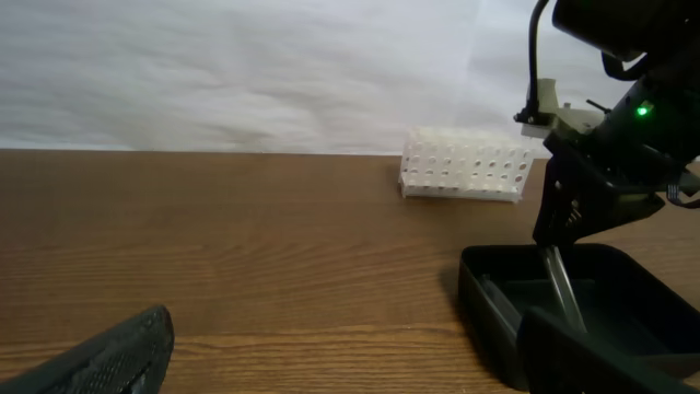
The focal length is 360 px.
- I need the approach-axis distance from the fingertips to the rack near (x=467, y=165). [cm]
- about 40.3cm
- Distance from the end of the fingers to the tray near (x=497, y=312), please. [cm]
- about 24.0cm
- is the gripper right of the rack
Write 1 for yes and 0 for no.
- 0
